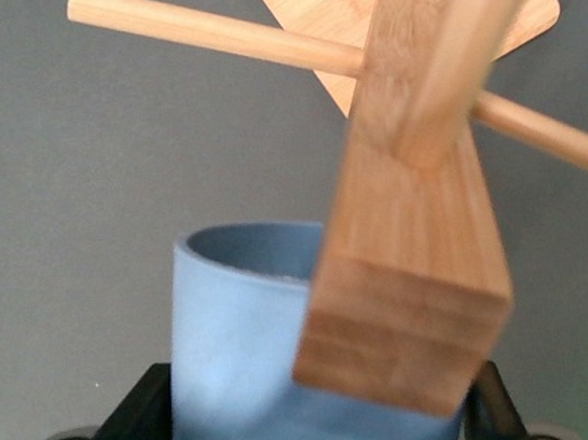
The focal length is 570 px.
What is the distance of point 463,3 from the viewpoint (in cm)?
7.6

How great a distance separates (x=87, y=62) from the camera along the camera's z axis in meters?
0.429

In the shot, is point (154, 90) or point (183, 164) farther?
point (183, 164)

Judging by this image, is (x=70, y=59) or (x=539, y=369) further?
(x=539, y=369)

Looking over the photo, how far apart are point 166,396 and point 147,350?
1.482 ft

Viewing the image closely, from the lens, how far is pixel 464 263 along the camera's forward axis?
0.076 m

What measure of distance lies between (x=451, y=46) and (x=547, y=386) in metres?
0.526

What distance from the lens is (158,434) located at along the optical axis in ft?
0.469

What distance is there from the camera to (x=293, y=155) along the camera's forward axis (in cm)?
44.3

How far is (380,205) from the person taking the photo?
85mm

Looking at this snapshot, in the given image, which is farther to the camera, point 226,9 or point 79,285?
point 79,285

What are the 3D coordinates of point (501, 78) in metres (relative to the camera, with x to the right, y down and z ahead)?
(0.145, -0.099, 0.384)

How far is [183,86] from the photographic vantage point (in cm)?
42.7

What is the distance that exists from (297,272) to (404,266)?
111 mm

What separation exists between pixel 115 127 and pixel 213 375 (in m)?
0.368

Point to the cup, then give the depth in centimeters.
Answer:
(256, 421), 11.8 centimeters

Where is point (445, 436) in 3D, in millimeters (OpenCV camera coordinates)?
(34, 48, 126)

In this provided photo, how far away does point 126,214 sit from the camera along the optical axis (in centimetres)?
49.6
